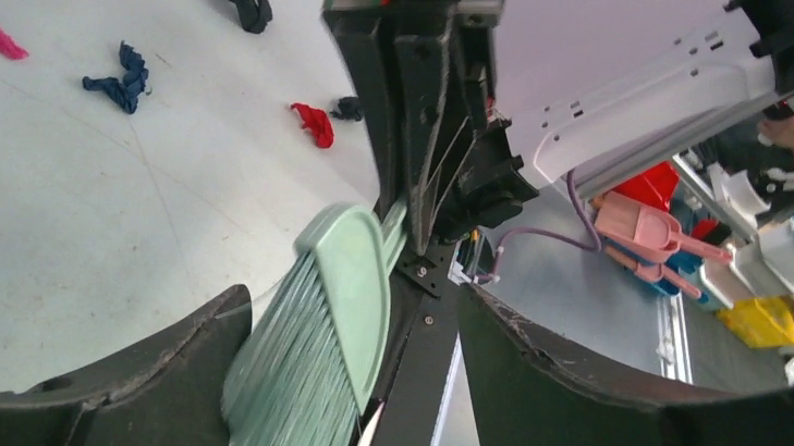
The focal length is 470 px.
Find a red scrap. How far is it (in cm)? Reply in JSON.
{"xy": [317, 124], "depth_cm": 52.1}
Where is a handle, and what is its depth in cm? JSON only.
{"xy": [393, 231], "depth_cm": 23.8}
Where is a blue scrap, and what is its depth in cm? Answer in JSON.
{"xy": [124, 91], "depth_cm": 41.2}
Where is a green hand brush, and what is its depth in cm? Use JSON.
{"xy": [304, 370], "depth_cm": 15.5}
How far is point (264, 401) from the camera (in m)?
0.136
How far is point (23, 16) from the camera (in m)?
0.403
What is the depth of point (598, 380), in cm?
7.3
